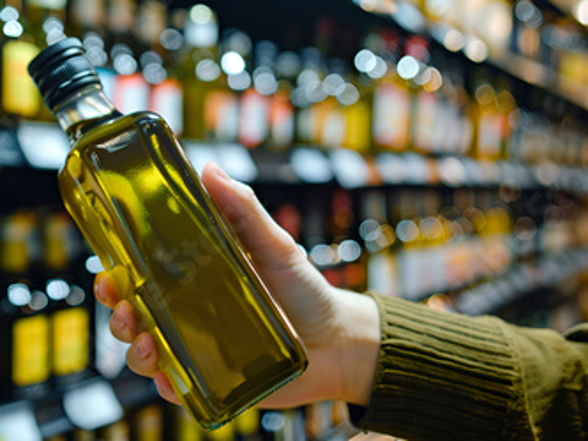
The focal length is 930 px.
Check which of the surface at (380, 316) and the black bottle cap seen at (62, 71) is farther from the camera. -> The surface at (380, 316)
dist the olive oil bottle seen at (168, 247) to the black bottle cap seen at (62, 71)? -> Around 12.0 centimeters
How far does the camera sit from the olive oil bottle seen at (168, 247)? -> Around 53.5 centimeters
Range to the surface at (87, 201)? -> Around 55.2 centimeters
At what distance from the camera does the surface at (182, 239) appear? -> Around 53.8 centimeters
